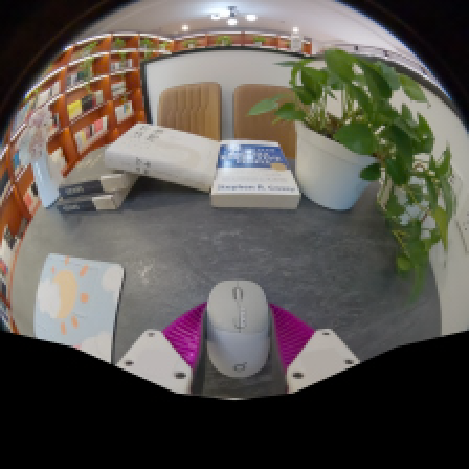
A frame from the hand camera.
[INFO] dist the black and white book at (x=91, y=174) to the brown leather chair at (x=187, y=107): 91.2 cm
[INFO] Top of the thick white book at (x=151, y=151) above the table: 10.7 cm
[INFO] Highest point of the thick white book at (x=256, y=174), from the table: 3.2 cm
